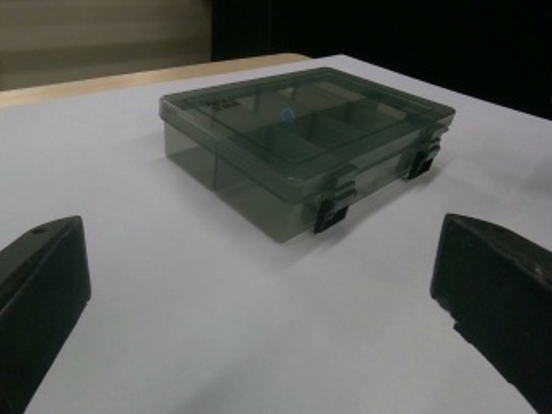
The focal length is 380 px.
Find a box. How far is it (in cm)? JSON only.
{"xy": [318, 157], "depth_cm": 21.3}
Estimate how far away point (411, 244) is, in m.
0.233
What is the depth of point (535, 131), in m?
0.412
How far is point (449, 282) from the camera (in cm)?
8.8
